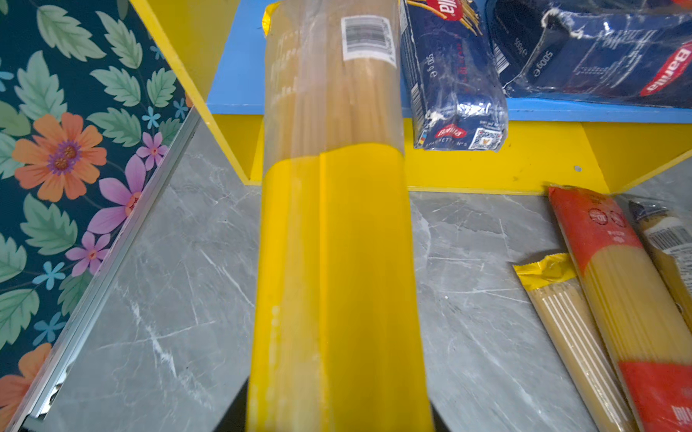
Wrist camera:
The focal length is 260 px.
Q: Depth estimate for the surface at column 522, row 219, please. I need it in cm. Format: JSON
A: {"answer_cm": 35.9}
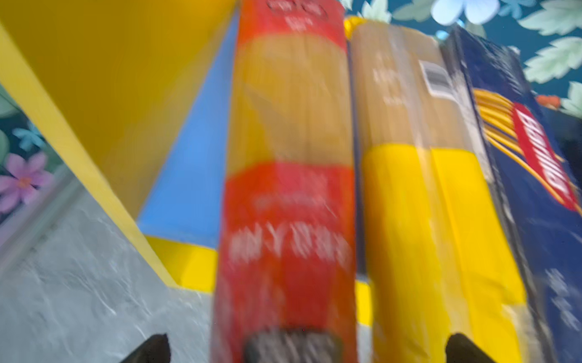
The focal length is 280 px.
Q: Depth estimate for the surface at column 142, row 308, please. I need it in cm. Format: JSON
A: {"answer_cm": 25.6}
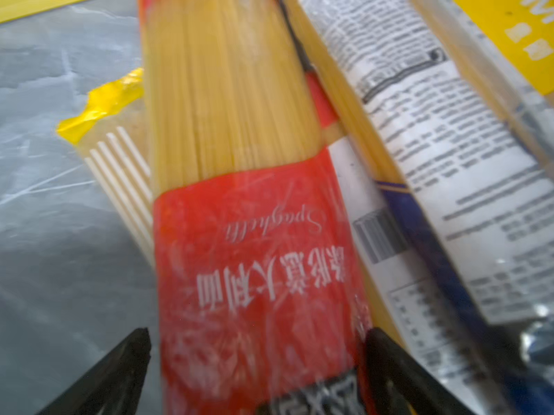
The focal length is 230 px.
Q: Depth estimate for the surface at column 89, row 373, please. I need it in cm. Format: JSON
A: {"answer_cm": 5.9}
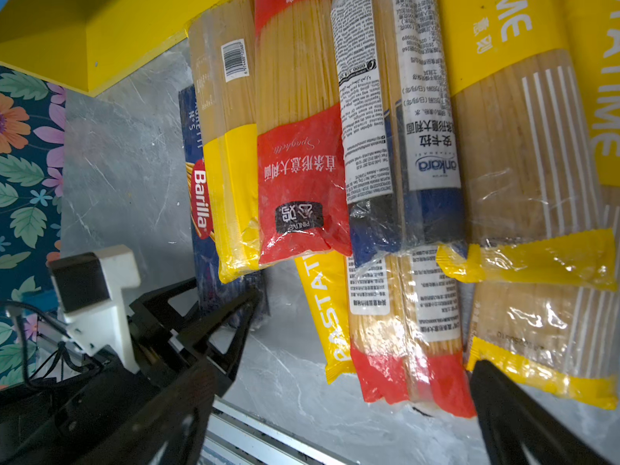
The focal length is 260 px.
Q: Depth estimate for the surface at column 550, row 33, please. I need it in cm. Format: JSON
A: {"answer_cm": 13.0}
